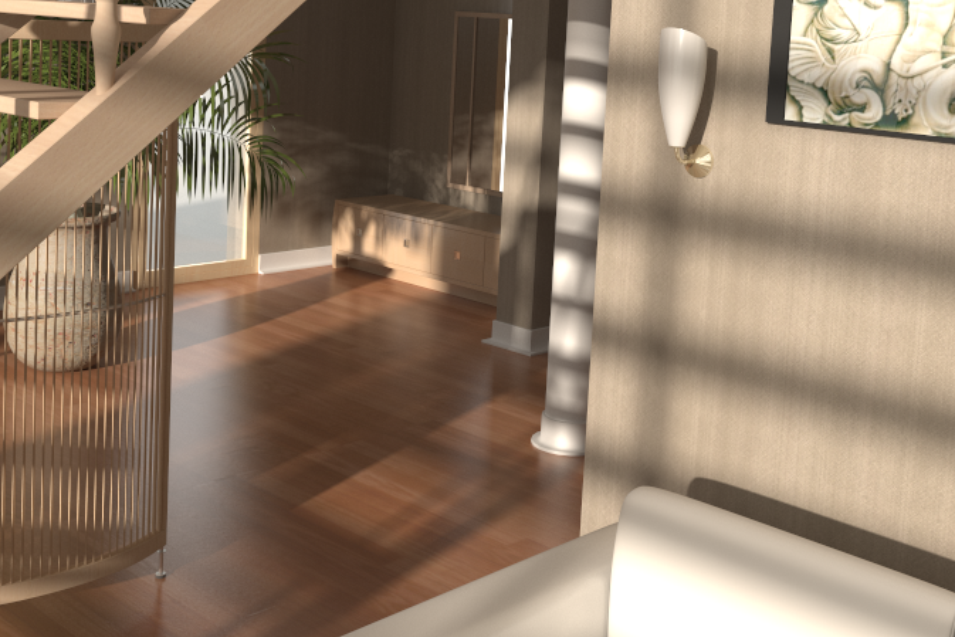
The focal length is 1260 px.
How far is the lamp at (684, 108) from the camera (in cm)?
293.9
